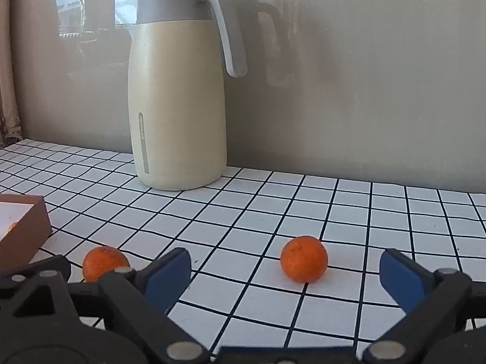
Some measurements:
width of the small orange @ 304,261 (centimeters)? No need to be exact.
Maybe 4 centimeters.
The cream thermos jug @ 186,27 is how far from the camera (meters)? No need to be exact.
About 0.37 meters from the camera.
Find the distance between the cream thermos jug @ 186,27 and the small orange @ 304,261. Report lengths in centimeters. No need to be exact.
It comes to 29 centimeters.
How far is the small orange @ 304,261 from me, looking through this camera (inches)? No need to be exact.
It's 11 inches away.
